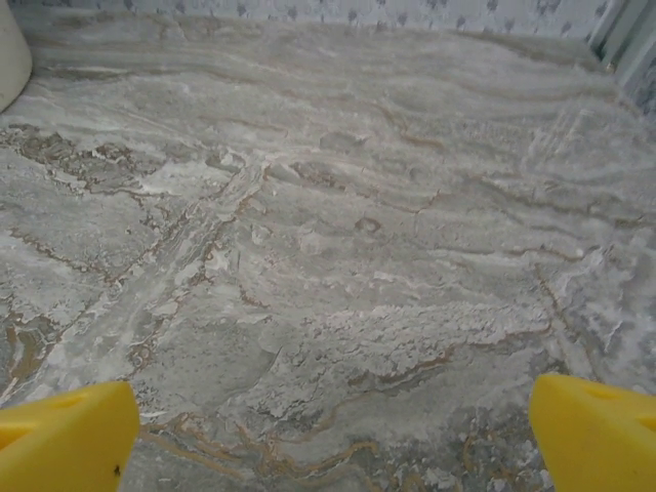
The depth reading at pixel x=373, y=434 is 16.5 cm.
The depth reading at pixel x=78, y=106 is 29.2 cm.
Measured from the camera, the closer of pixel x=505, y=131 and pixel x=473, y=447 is pixel x=473, y=447.
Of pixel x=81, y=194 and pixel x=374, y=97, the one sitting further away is pixel x=374, y=97.
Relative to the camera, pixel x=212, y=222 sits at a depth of 23.0 cm.
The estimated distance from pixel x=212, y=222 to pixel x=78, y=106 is 16.1 cm.
